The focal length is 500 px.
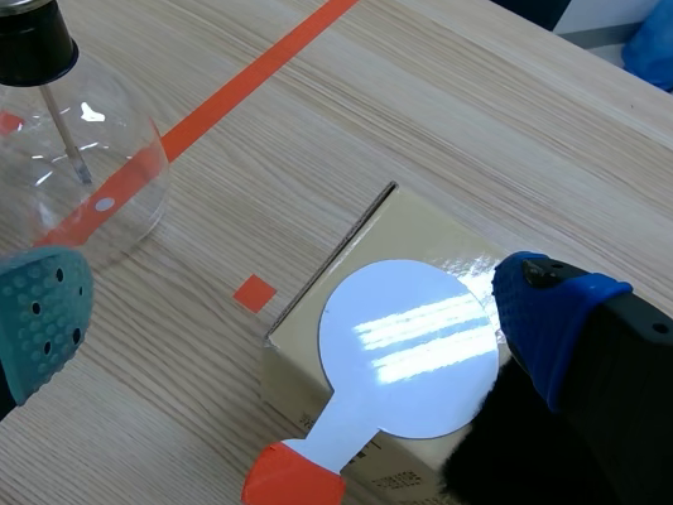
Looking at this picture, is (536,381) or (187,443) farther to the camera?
(187,443)

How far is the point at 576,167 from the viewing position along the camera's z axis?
0.388 meters

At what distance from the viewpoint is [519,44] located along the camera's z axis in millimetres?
455

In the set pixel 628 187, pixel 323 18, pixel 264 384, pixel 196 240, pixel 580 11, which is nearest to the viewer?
pixel 264 384

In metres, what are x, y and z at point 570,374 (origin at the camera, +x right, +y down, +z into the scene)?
(0.045, 0.023, 0.093)

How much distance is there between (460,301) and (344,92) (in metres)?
0.248

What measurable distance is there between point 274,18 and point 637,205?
0.334 m

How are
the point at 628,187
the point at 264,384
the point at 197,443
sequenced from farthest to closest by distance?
the point at 628,187, the point at 197,443, the point at 264,384

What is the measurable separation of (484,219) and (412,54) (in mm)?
170

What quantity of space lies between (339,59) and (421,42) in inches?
3.21

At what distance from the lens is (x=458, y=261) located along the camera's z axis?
8.14 inches

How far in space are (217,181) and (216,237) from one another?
0.147 feet

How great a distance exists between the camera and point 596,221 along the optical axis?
0.364 meters

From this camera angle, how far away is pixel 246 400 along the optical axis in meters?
0.269

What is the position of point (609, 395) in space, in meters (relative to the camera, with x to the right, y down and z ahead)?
(0.046, 0.024, 0.081)

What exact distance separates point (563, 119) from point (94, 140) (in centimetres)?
36.0

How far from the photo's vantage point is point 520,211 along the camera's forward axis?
359 mm

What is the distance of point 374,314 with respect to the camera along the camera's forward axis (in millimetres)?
190

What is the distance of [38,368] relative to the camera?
93 mm

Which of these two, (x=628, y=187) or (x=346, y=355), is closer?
(x=346, y=355)

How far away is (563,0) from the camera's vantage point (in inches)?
19.07

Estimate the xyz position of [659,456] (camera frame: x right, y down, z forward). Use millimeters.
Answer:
(47, 29, 70)
